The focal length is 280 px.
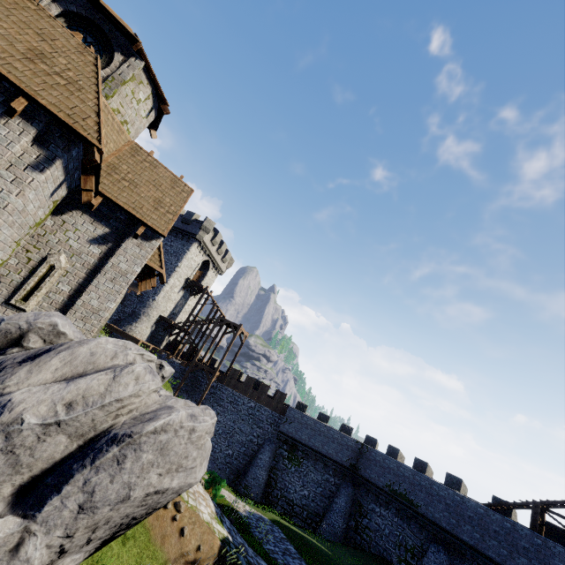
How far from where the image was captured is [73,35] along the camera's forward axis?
827cm

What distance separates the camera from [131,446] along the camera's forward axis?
488 cm

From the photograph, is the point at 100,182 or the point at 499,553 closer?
the point at 100,182

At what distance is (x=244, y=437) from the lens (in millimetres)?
29844

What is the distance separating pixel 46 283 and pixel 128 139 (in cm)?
669

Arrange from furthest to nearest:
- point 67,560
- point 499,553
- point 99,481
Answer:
point 499,553 → point 67,560 → point 99,481

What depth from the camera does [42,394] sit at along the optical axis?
446 cm

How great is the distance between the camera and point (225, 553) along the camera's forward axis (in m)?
9.77

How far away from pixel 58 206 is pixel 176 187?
4.44 meters

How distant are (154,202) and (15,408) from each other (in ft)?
27.2

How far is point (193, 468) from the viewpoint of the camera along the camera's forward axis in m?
6.08

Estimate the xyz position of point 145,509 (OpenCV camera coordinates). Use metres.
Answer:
(-2.78, 4.60, 5.72)

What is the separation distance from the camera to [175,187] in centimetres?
1223

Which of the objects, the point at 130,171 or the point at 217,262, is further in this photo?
the point at 217,262

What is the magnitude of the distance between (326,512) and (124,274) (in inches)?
1146

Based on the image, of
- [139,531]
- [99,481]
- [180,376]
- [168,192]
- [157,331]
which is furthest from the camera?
[157,331]

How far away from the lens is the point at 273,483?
91.6ft

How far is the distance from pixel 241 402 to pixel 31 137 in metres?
30.0

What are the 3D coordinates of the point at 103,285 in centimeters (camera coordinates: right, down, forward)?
(-598, 10, 945)

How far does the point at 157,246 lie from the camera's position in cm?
1050

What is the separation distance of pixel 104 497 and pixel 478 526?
25.4m

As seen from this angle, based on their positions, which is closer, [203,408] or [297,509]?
[203,408]

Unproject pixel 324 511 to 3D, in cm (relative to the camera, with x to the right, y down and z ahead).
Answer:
(394, 2153, 2655)
